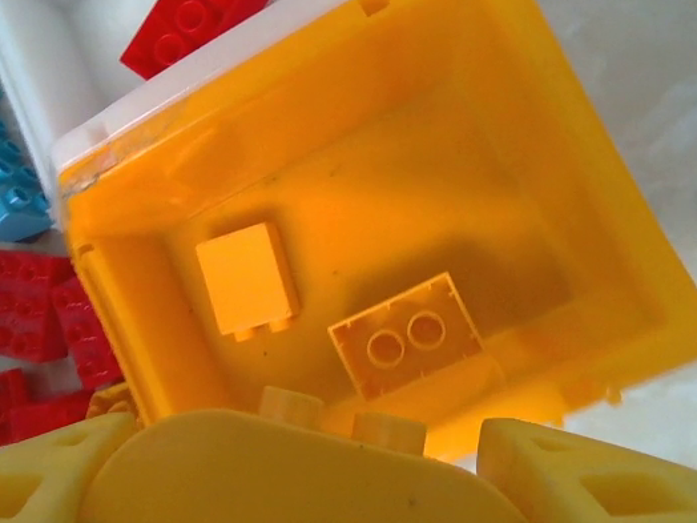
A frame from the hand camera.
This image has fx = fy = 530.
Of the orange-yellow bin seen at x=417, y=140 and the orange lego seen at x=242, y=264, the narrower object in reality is the orange lego.
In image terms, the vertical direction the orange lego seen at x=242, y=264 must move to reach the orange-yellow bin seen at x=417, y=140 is up.
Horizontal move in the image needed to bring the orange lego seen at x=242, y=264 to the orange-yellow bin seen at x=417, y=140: right.
